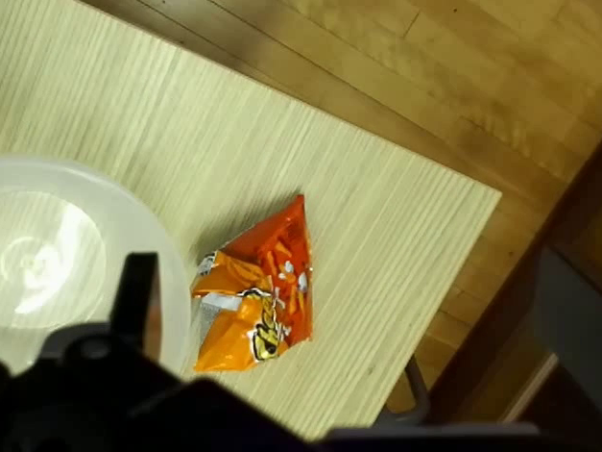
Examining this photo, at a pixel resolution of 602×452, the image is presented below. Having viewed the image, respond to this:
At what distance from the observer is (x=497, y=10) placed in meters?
1.31

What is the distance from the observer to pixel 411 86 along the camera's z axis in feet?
4.30

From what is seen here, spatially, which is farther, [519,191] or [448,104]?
[519,191]

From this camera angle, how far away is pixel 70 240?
47.6 cm

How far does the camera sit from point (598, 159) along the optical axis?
147.5 centimetres

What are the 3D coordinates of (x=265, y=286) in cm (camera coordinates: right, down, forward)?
(-2.5, 4.0, 47.1)

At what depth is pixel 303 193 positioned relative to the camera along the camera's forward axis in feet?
1.67

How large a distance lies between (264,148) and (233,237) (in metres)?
0.07

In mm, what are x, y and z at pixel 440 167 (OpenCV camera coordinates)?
(104, -45, 548)

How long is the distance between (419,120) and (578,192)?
0.38 m

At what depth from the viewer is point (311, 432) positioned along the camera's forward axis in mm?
600

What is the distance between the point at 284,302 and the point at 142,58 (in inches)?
7.75

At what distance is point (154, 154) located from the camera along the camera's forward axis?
0.47m

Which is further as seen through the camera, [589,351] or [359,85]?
[359,85]

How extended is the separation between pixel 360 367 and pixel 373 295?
0.214ft

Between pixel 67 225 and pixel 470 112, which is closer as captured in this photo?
pixel 67 225

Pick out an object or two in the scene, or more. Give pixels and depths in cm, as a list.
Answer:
- yellowish plank floor [364, 5]: 123.2 cm

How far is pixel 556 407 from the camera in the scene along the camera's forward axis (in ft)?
4.32
